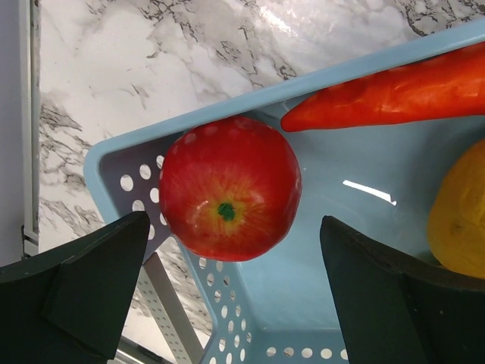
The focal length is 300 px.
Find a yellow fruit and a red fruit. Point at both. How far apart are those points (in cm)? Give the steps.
Yellow fruit: at (457, 215), depth ≈ 13.9 cm
Red fruit: at (231, 177), depth ≈ 12.9 cm
Offset across the image ≈ 10.8 cm
Depth offset = 13.9 − 12.9 = 1.0 cm
Total distance = √(offset across the image² + depth offset²) = √(10.8² + 1.0²) = 10.8 cm
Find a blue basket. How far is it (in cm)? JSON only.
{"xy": [270, 302], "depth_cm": 25.3}
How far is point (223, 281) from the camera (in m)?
0.222
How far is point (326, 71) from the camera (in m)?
0.095
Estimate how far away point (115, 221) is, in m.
0.128
